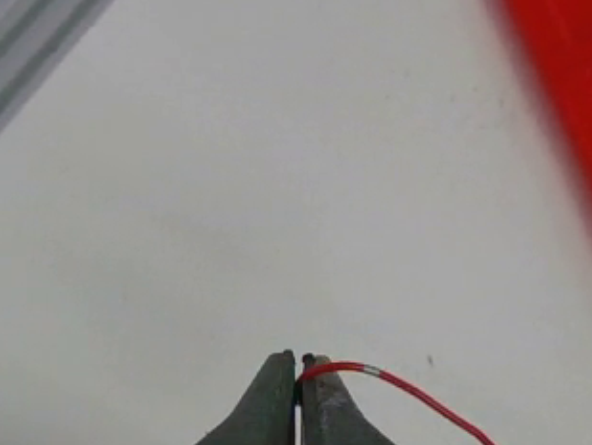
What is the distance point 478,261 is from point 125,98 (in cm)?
24.7

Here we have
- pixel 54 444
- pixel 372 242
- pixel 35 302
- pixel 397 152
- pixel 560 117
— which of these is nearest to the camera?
pixel 54 444

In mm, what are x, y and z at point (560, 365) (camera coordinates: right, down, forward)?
(165, 89, 460)

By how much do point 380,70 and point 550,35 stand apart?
118 mm

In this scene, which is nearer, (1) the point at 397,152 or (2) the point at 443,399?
(2) the point at 443,399

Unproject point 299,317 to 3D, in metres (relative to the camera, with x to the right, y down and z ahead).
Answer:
(0.002, 0.056, 0.443)

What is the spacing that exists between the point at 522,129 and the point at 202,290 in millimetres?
255

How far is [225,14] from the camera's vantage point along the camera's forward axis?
1.732 ft

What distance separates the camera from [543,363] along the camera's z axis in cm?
45.8

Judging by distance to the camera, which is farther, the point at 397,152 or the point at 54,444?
the point at 397,152

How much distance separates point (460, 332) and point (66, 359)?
9.15 inches

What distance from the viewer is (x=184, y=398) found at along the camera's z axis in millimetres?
410

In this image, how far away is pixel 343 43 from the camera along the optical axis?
21.09 inches

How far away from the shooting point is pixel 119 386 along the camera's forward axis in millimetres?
406

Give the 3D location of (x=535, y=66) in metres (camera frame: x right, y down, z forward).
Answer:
(0.175, -0.114, 0.557)

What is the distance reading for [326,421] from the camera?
4.10 inches

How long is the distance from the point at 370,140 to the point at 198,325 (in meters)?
0.17

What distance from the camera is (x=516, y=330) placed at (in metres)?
0.46

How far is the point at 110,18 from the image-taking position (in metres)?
0.51

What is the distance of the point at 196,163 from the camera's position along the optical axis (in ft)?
1.55

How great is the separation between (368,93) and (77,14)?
207mm

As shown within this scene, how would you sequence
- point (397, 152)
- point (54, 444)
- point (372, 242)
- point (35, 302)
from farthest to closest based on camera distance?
point (397, 152) → point (372, 242) → point (35, 302) → point (54, 444)

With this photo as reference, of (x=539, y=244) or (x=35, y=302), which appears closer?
(x=35, y=302)
